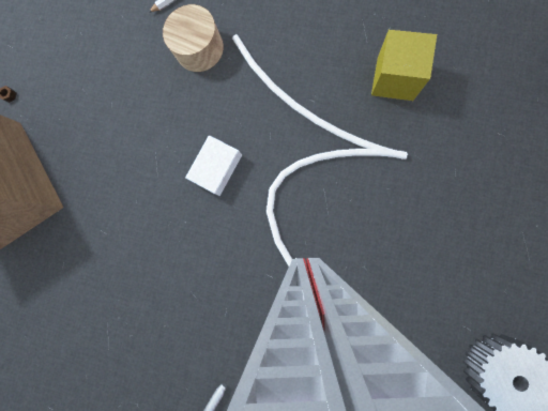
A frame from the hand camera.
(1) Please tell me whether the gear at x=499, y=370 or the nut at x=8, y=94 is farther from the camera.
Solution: the nut
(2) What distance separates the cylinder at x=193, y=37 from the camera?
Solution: 25.4 centimeters
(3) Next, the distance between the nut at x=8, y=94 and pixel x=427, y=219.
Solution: 40.8 centimeters
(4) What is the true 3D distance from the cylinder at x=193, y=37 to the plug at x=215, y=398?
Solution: 30.0 centimeters
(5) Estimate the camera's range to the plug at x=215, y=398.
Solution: 23.7 centimeters
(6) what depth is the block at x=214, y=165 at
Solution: 25.1 centimeters
